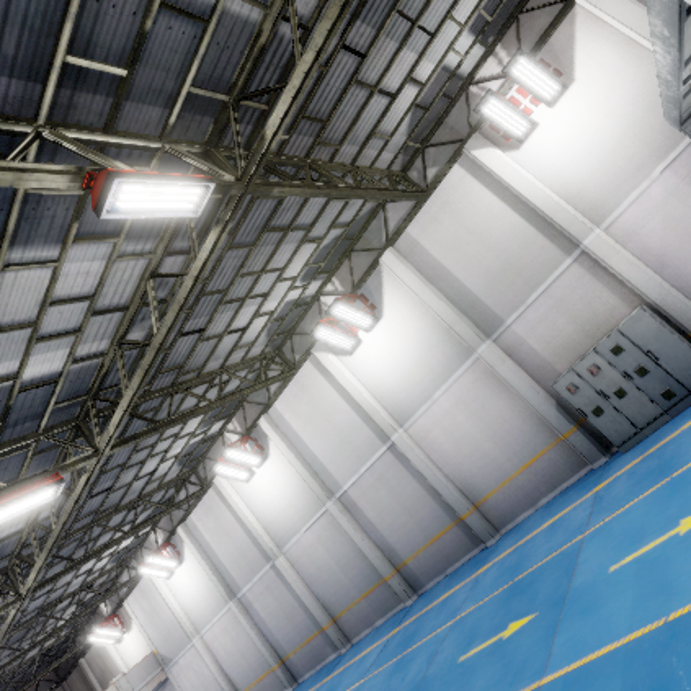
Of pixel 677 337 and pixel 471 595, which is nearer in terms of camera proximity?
pixel 677 337

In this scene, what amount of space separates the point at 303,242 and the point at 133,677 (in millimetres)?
24240

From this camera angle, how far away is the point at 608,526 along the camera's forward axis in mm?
9967

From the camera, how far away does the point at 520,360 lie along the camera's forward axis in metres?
14.3

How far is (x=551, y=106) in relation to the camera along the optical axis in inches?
486

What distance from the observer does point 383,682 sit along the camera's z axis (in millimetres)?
13072

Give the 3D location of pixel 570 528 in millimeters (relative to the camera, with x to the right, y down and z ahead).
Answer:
(4744, 3817, 11507)

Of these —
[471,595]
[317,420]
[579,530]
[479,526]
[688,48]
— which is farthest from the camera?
[317,420]

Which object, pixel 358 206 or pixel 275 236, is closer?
pixel 275 236

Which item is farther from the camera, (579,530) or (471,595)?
(471,595)

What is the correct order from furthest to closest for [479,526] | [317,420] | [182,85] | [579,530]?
[317,420]
[479,526]
[579,530]
[182,85]

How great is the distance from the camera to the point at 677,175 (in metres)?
11.6

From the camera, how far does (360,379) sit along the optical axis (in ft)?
56.2

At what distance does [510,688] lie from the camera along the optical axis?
7.92 metres

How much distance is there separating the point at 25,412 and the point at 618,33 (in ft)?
50.2

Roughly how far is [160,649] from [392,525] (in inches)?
667

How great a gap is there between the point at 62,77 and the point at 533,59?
10.0 metres

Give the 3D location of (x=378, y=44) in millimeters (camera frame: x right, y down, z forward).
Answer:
(624, -5839, 9774)

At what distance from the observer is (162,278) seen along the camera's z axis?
10625mm

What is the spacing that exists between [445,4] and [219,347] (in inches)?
405

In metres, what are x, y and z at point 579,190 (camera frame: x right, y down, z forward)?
(5.62, -3.79, 12.60)

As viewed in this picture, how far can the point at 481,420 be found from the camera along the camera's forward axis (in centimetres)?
1525

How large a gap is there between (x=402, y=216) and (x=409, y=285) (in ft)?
6.63
